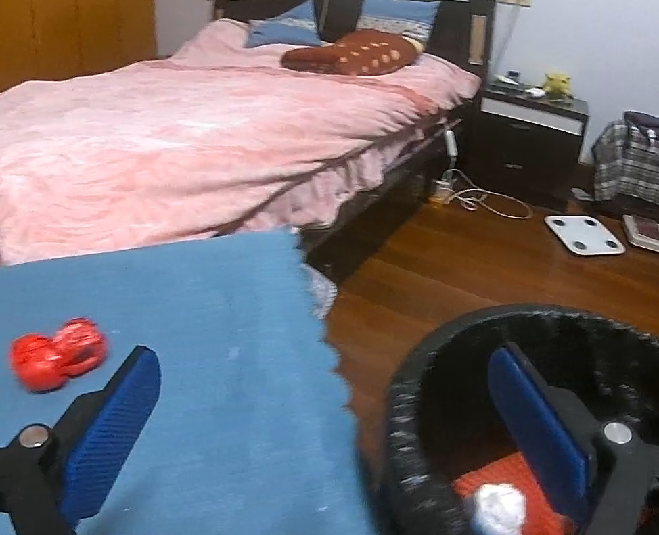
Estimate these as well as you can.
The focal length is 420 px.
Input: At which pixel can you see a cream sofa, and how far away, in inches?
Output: Not in view
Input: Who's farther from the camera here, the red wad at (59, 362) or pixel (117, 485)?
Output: red wad at (59, 362)
